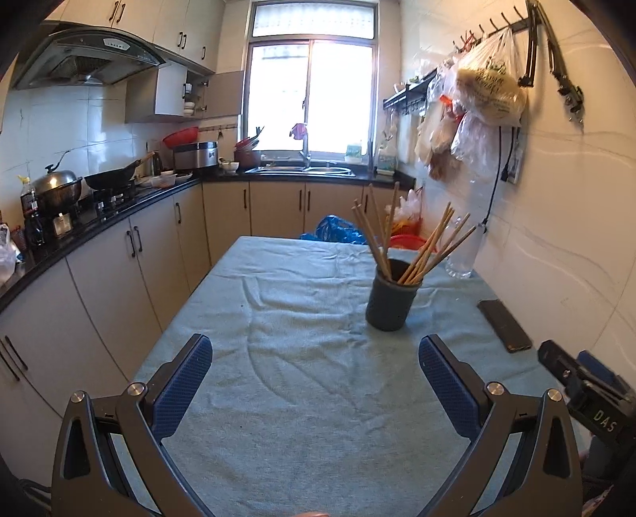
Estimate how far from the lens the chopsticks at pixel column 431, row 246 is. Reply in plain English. In camera coordinates, the chopsticks at pixel column 431, row 246 has a depth of 0.369m.
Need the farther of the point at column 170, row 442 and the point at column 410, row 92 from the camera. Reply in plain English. Of the point at column 170, row 442 and the point at column 410, row 92, the more distant from the viewpoint is the point at column 410, row 92.
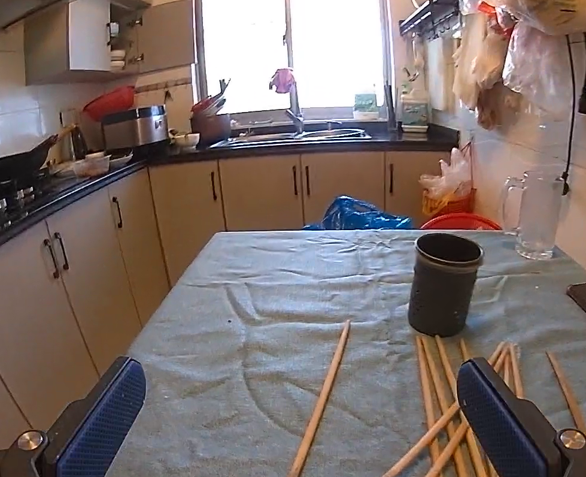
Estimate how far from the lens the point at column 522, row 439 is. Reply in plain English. In camera coordinates, the point at column 522, row 439 has a depth of 0.064m.
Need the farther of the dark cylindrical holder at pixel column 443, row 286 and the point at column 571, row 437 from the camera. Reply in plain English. Of the dark cylindrical holder at pixel column 443, row 286 and the point at column 571, row 437, the more distant from the viewpoint is the dark cylindrical holder at pixel column 443, row 286.
